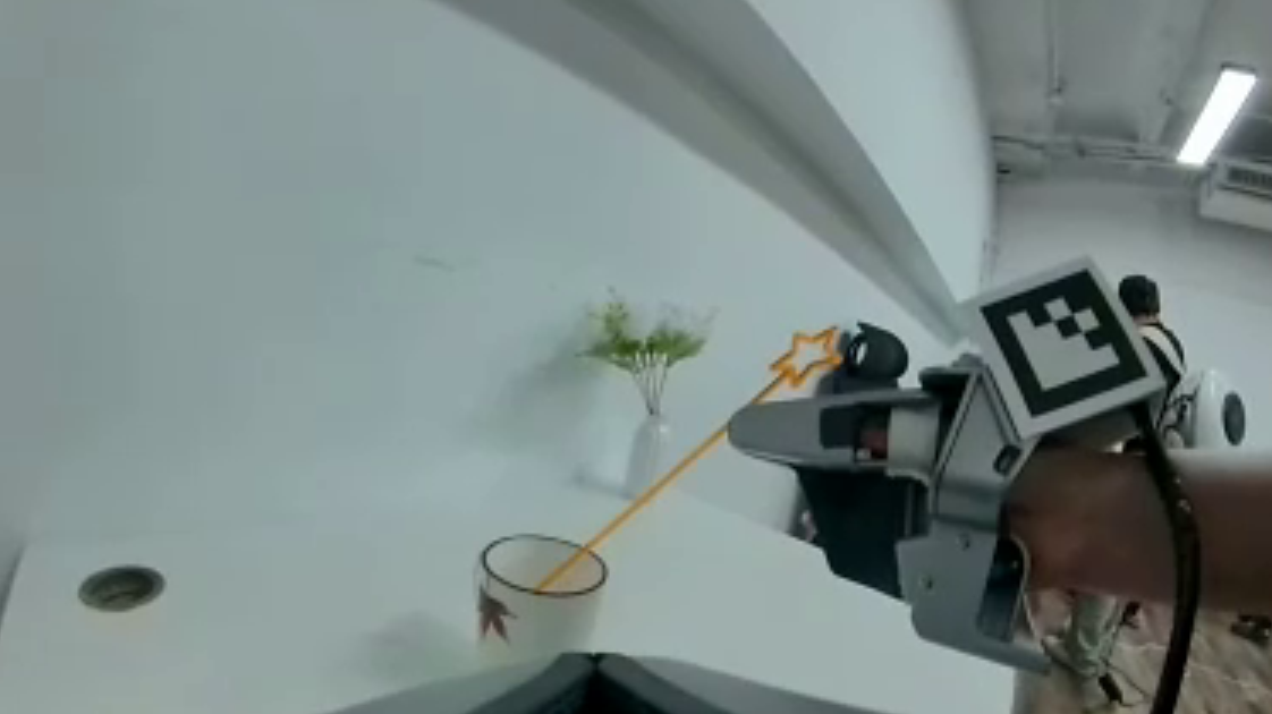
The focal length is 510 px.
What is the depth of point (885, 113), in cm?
107.9
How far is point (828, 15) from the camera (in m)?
0.77
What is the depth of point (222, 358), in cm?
40.4
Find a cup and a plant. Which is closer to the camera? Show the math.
Cup: pixel (515, 620), depth ≈ 27.0 cm
Plant: pixel (637, 351), depth ≈ 63.9 cm
Comparison: 27.0 < 63.9
Closer: cup
